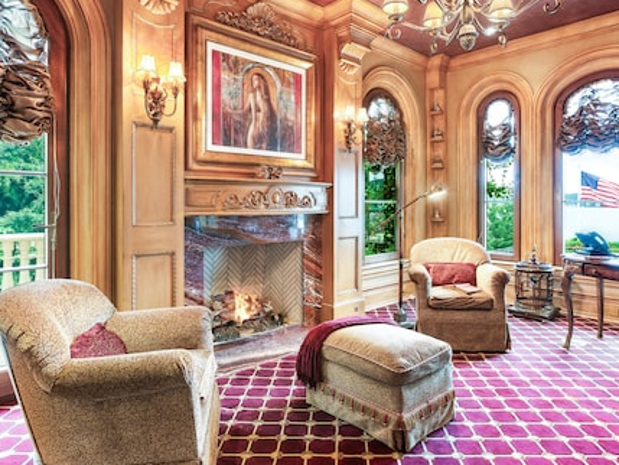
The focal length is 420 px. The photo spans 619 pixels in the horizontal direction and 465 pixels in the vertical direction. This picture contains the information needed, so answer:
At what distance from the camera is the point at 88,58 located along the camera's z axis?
10.2ft

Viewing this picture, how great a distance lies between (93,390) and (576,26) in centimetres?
580

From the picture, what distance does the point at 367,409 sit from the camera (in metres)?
2.48

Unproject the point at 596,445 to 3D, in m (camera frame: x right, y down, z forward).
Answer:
(1.60, 1.18, 2.31)

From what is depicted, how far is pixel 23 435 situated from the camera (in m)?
2.64

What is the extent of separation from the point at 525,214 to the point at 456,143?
1367 mm

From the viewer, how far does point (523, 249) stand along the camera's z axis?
5.33 m

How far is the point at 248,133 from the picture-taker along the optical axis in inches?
154

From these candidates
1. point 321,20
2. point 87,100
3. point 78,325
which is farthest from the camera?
point 321,20

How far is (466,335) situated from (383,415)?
1666 millimetres

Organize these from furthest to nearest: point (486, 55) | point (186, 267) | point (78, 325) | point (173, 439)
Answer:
point (486, 55) → point (186, 267) → point (78, 325) → point (173, 439)

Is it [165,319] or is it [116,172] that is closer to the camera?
[165,319]

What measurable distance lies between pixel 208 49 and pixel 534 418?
12.2 feet

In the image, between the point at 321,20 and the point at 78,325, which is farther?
the point at 321,20

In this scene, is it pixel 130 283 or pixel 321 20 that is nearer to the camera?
pixel 130 283

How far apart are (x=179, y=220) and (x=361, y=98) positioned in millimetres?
2592

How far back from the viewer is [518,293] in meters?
5.00

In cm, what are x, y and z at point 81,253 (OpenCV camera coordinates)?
(-164, 14, 317)

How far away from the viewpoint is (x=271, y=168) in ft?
13.0

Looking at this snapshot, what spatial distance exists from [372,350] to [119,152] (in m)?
2.28

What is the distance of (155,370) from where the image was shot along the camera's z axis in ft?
5.40

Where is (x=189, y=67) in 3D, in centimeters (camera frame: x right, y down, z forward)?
(-101, -141, 356)

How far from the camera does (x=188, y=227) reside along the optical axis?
11.8 feet
